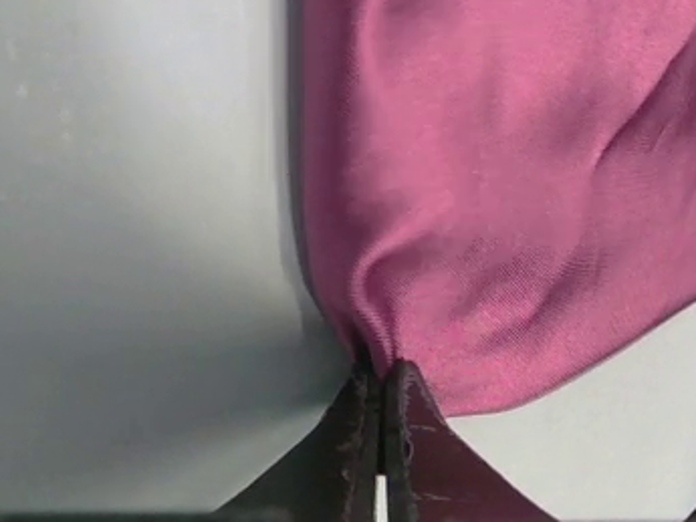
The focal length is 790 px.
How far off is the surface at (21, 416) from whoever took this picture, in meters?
0.106 meters
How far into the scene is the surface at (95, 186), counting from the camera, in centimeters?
10.4 centimeters
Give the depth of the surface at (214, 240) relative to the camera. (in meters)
0.119 meters
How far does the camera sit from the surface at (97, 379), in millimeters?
112 millimeters
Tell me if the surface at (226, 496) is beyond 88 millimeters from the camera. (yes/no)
Yes
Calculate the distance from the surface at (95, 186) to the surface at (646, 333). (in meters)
0.192 meters
